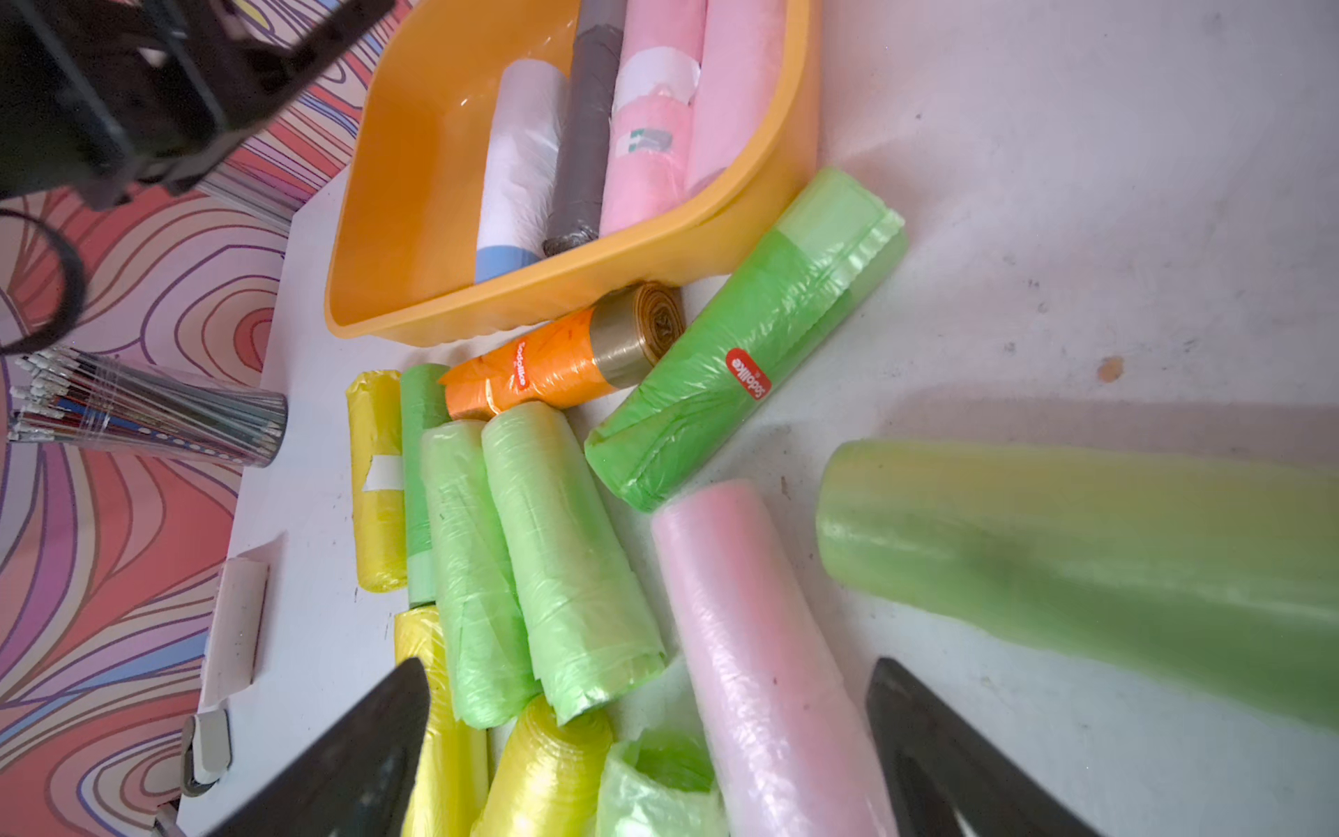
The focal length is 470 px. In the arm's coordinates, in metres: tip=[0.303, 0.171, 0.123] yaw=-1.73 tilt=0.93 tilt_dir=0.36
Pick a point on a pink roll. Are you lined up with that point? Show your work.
Pink roll: pixel (753, 639)
Where the gripper would land if it went straight down: (778, 645)
Gap right in the image ≈ -0.007 m
Gap up in the image ≈ 0.002 m
Image right, in the arm's axes = (cos(yaw), sin(yaw)) = (cos(-1.73), sin(-1.73)) = (-0.159, -0.987)
Image up, in the arm's axes = (-sin(yaw), cos(yaw)) = (0.987, -0.159)
Move = gap right * image right + gap up * image up = -0.007 * (-0.159, -0.987) + 0.002 * (0.987, -0.159) = (0.003, 0.007) m
Target = tip + move = (0.303, 0.171) + (0.003, 0.007) = (0.306, 0.178) m
Distance to move = sqrt(0.003^2 + 0.007^2) = 0.008 m
Lined up (within 0.02 m)? 0.008 < 0.02, so yes
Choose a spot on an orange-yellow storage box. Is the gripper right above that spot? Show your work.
Orange-yellow storage box: pixel (404, 181)
Where the gripper would land if it went straight down: (778, 645)
Gap right in the image ≈ -0.296 m
Gap up in the image ≈ 0.320 m
Image right, in the arm's axes = (cos(yaw), sin(yaw)) = (cos(-1.73), sin(-1.73)) = (-0.159, -0.987)
Image up, in the arm's axes = (-sin(yaw), cos(yaw)) = (0.987, -0.159)
Move = gap right * image right + gap up * image up = -0.296 * (-0.159, -0.987) + 0.320 * (0.987, -0.159) = (0.363, 0.241) m
Target = tip + move = (0.303, 0.171) + (0.363, 0.241) = (0.666, 0.412) m
Distance to move = sqrt(0.363^2 + 0.241^2) = 0.436 m
Lined up (within 0.02 m)? 0.436 >= 0.02, so no
